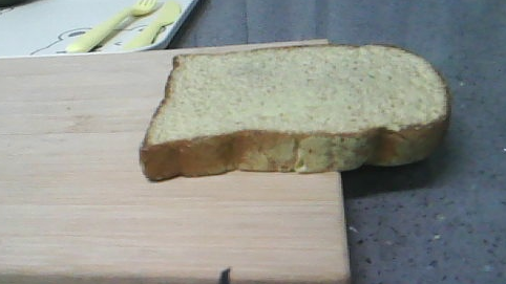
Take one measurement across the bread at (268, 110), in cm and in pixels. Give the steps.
Real span: about 13.8 cm
Edges: (153, 117), (449, 101)
Apparent span = sqrt((449 - 153)^2 + (117 - 101)^2) = 296 px
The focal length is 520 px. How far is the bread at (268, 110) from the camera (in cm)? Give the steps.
Distance = focal length * real span / apparent span = 520 * 13.8 / 296 = 24.2 cm
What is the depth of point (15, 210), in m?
0.231
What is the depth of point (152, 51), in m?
0.386
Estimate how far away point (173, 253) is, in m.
0.195
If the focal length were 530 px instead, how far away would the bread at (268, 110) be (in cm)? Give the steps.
Distance = focal length * real span / apparent span = 530 * 13.8 / 296 = 24.7 cm
